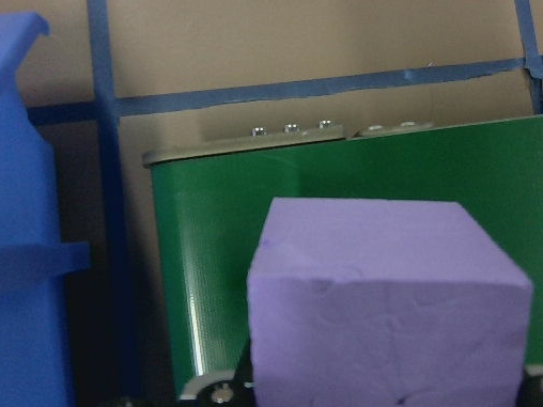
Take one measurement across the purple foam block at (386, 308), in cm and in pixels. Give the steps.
Physical size ≈ 5.5 cm
Edges: (250, 308), (529, 308)
Apparent size = 529 - 250 = 279 px
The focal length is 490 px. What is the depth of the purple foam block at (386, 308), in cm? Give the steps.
Depth = focal length · physical size / apparent size = 490 · 5.5 / 279 = 9.7 cm
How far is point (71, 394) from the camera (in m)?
0.230
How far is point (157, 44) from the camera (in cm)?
26.9
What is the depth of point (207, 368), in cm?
18.5
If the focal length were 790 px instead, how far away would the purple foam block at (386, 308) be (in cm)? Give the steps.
Depth = focal length · physical size / apparent size = 790 · 5.5 / 279 = 15.6 cm
